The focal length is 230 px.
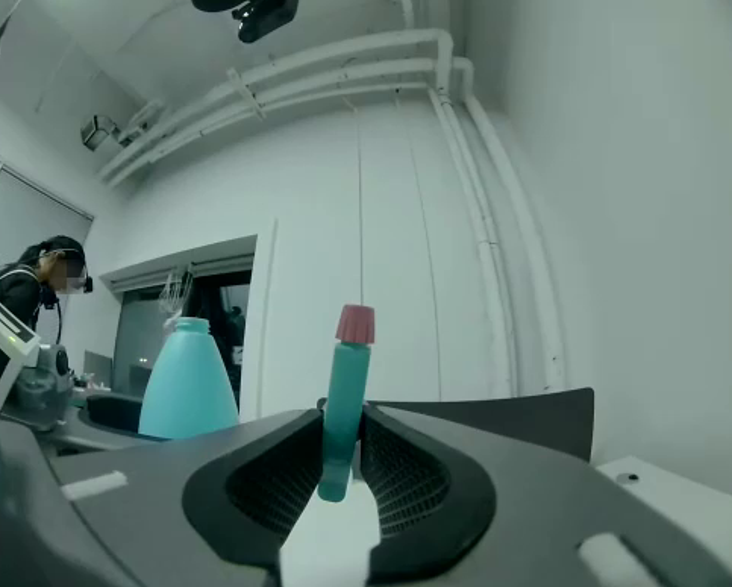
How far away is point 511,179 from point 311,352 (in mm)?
1177

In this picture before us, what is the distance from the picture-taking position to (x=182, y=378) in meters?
0.115

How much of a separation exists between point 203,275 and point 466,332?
1.628 m

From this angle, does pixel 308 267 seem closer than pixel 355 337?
No

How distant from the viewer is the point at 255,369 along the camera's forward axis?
3.031 feet

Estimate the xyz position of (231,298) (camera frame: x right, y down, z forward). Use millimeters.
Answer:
(-946, 34, 1439)

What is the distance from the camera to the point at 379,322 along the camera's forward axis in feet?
3.012

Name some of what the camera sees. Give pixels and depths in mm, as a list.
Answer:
- bottle [187, 381]: 115 mm

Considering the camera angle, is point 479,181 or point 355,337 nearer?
point 355,337

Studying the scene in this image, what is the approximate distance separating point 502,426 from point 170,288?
207.7 cm

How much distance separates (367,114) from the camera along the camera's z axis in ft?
4.161

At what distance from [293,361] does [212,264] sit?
38.68 inches

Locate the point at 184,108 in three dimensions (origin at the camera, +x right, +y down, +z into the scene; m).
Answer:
(-1.468, -1.560, 1.223)

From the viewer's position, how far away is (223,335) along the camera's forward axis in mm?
1403

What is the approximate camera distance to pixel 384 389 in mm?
849

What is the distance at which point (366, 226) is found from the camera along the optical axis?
1.041 meters

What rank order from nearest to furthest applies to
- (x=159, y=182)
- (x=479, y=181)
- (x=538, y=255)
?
(x=538, y=255), (x=479, y=181), (x=159, y=182)

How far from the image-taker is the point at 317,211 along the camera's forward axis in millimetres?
1112
